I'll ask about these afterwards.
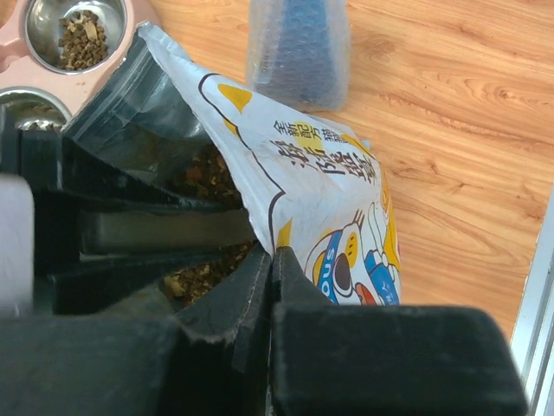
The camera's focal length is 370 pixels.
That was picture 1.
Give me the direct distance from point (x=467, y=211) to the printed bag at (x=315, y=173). My estimate is 0.313 m.
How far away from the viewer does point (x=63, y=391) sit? Close to 0.031 m.
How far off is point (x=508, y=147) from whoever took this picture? Somewhere near 0.428 m.
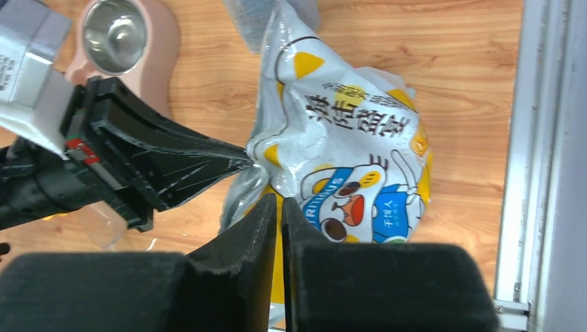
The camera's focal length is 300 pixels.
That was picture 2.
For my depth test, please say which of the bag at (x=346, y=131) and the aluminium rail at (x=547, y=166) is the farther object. Farther: the aluminium rail
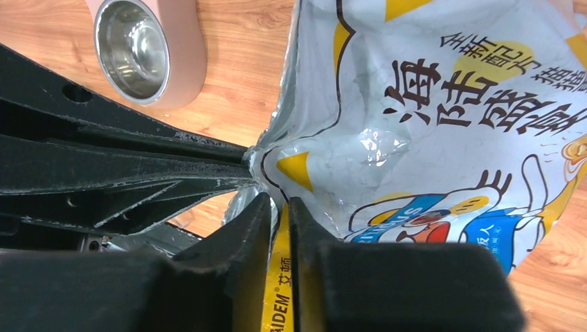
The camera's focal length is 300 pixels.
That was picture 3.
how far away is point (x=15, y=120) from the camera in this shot The camera is 0.102 m from point (x=15, y=120).
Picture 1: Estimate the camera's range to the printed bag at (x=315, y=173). Estimated at 0.188 m.
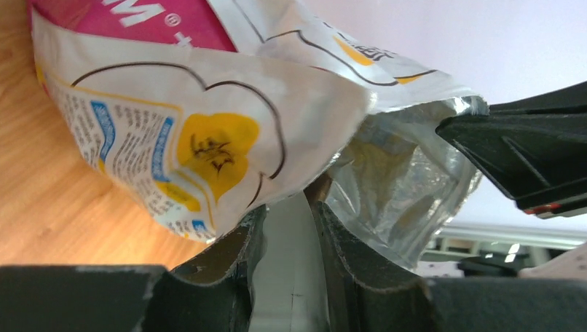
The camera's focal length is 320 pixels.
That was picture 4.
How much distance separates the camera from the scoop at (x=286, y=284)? Roughly 0.098 m.
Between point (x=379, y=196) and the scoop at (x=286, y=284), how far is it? About 0.173 m.
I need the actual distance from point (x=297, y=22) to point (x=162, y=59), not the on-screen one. ~0.065 m
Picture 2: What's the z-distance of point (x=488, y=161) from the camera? Around 0.402 m.
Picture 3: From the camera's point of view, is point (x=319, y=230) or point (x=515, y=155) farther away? The farther one is point (x=515, y=155).
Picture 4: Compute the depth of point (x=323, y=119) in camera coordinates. That's 0.113 m.
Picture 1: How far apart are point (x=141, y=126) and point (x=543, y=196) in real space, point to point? I get 0.442 m.
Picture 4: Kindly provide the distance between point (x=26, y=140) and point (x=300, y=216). ~0.225 m
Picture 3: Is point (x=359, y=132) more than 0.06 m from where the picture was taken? yes
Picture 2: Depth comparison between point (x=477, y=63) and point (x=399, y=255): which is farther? Point (x=477, y=63) is more distant.
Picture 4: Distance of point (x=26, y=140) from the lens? Looks like 0.230 m.
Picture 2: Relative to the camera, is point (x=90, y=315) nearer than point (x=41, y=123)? yes
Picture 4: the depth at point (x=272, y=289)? Around 0.095 m.
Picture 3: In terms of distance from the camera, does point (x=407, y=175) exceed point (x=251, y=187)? no
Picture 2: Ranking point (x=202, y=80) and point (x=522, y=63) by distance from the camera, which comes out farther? Point (x=202, y=80) is more distant.
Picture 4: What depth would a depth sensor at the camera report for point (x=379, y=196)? Around 0.254 m.
